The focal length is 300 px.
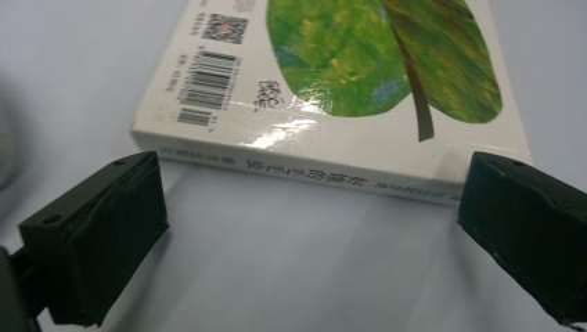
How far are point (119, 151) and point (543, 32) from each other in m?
0.21

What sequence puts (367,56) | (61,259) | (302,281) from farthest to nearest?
(367,56)
(302,281)
(61,259)

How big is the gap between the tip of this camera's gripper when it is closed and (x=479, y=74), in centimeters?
7.4

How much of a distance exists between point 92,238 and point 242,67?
2.86 inches

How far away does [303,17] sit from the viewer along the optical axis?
0.12 m

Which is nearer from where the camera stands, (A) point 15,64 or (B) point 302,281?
(B) point 302,281

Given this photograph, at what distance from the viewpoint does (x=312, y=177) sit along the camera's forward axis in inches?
4.06

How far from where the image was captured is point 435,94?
110 millimetres

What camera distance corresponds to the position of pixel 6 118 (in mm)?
106

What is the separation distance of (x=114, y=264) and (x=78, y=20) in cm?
11.9

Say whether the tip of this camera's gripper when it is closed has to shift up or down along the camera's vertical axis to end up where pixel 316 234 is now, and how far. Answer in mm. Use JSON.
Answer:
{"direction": "down", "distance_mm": 21}

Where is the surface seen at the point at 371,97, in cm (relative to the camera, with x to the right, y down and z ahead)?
(2.8, -2.4, 10.6)

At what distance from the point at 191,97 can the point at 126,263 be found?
0.181 ft

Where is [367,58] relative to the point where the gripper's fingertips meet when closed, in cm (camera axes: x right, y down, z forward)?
(1.8, -4.3, 0.2)

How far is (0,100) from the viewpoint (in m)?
0.11

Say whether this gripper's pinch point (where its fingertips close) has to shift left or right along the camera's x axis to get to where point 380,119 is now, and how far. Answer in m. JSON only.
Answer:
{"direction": "right", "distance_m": 0.020}

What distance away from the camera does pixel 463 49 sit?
0.12 meters

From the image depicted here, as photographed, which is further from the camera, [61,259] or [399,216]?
[399,216]

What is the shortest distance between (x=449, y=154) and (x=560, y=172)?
0.190 ft

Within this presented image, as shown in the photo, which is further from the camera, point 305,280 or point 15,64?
point 15,64

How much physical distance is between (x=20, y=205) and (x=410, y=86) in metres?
0.14

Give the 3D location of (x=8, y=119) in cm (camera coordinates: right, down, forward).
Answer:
(-10.1, -1.7, 10.6)

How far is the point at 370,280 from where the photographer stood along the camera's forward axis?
0.312ft

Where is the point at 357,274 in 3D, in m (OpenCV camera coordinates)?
(0.020, 0.034, 0.095)

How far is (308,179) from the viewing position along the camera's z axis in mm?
105

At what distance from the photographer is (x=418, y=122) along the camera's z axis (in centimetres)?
10.4

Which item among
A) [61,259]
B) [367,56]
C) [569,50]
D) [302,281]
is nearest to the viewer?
[61,259]
